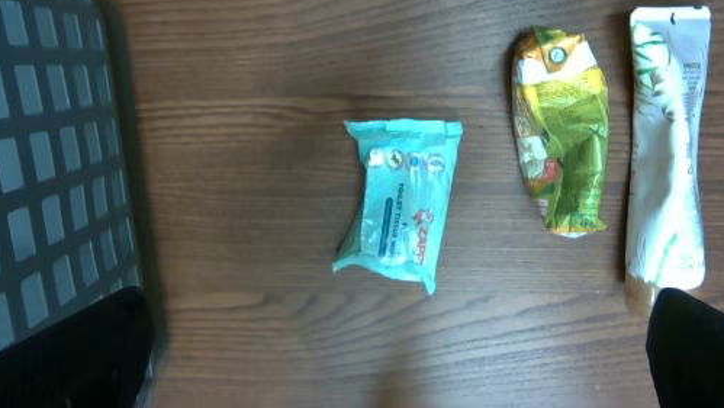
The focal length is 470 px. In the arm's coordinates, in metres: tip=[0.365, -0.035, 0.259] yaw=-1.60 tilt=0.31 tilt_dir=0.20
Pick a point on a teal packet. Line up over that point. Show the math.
Teal packet: pixel (408, 147)
Spot straight below the gripper: (414, 143)
Offset right in the image ≈ -0.005 m
Offset up in the image ≈ -0.003 m
Image right, in the arm's axes = (cos(yaw), sin(yaw)) = (cos(-1.60), sin(-1.60)) = (-0.029, -1.000)
Image up, in the arm's axes = (-sin(yaw), cos(yaw)) = (1.000, -0.029)
Move = offset right * image right + offset up * image up = -0.005 * (-0.029, -1.000) + (-0.003) * (1.000, -0.029) = (-0.003, 0.005) m
Goal = tip + move = (0.365, -0.035) + (-0.003, 0.005) = (0.362, -0.030) m
Distance to move = sqrt((-0.003)^2 + 0.005^2) = 0.006 m
Lined up already (within 0.02 m)? 0.006 < 0.02, so yes
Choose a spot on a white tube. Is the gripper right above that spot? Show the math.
White tube: pixel (666, 262)
Spot straight below the gripper: (414, 143)
Offset right in the image ≈ 0.169 m
Offset up in the image ≈ -0.071 m
Image right, in the arm's axes = (cos(yaw), sin(yaw)) = (cos(-1.60), sin(-1.60)) = (-0.029, -1.000)
Image up, in the arm's axes = (-sin(yaw), cos(yaw)) = (1.000, -0.029)
Move = offset right * image right + offset up * image up = 0.169 * (-0.029, -1.000) + (-0.071) * (1.000, -0.029) = (-0.076, -0.167) m
Goal = tip + move = (0.365, -0.035) + (-0.076, -0.167) = (0.289, -0.202) m
Distance to move = sqrt((-0.076)^2 + (-0.167)^2) = 0.183 m
Lined up (within 0.02 m)? 0.183 >= 0.02, so no
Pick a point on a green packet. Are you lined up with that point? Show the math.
Green packet: pixel (559, 83)
Spot straight below the gripper: (414, 143)
Offset right in the image ≈ 0.090 m
Offset up in the image ≈ 0.045 m
Image right, in the arm's axes = (cos(yaw), sin(yaw)) = (cos(-1.60), sin(-1.60)) = (-0.029, -1.000)
Image up, in the arm's axes = (-sin(yaw), cos(yaw)) = (1.000, -0.029)
Move = offset right * image right + offset up * image up = 0.090 * (-0.029, -1.000) + 0.045 * (1.000, -0.029) = (0.042, -0.091) m
Goal = tip + move = (0.365, -0.035) + (0.042, -0.091) = (0.407, -0.126) m
Distance to move = sqrt(0.042^2 + (-0.091)^2) = 0.100 m
Lined up (within 0.02 m)? 0.100 >= 0.02, so no
